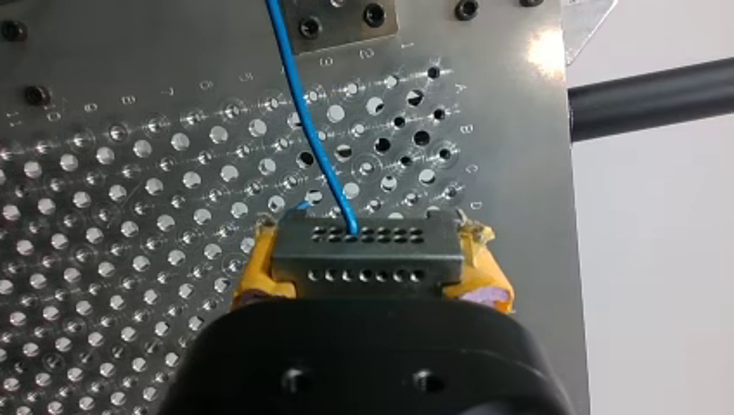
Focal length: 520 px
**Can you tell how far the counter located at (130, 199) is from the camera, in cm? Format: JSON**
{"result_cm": 27.8}

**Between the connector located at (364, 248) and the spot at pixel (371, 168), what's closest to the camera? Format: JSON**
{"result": "connector located at (364, 248)"}

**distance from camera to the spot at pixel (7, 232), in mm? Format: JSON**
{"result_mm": 284}

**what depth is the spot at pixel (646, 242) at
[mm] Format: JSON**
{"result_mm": 316}

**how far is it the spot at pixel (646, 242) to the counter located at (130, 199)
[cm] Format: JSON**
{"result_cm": 29.8}

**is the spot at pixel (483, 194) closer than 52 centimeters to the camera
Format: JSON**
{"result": true}

